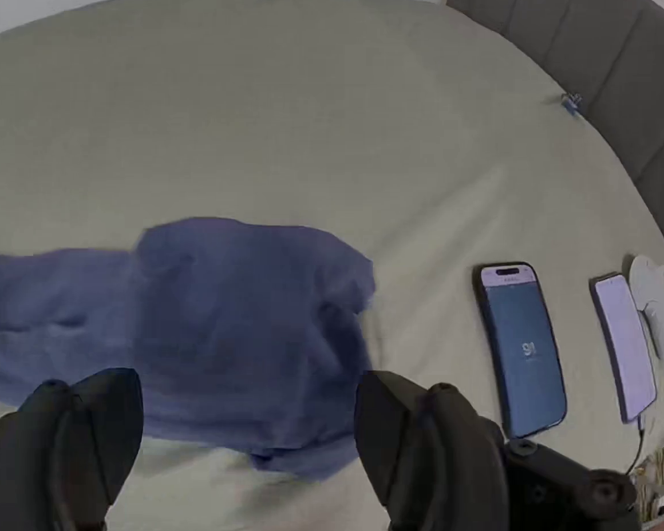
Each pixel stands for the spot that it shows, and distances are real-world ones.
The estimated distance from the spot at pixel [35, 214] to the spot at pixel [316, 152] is 28.1 cm.
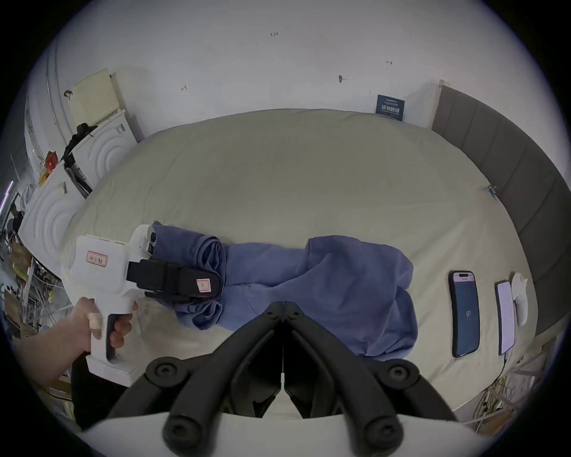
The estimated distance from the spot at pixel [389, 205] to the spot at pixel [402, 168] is 16.4 cm.
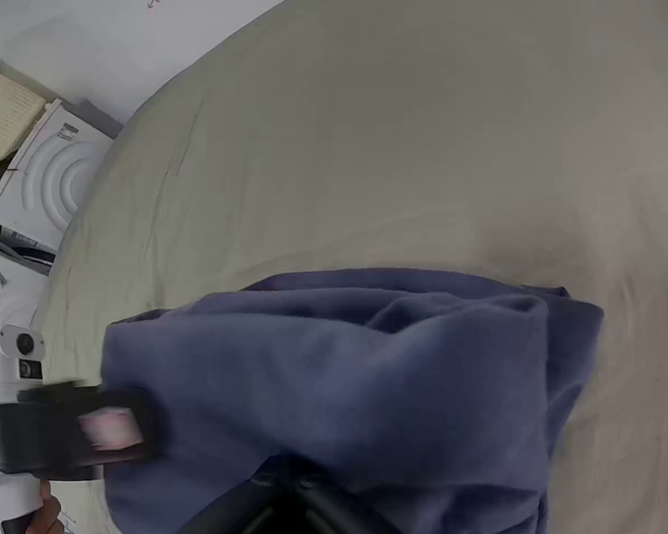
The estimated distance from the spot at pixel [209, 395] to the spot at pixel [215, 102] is 40.9 cm.
